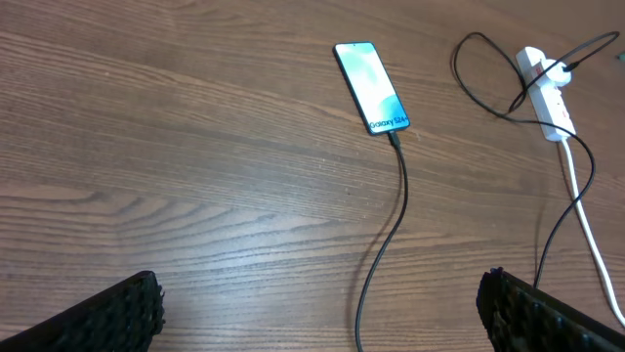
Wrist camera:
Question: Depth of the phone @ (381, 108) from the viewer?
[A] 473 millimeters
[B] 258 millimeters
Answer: A

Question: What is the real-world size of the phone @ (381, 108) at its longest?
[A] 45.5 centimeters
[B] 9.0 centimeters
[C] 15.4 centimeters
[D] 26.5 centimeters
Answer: C

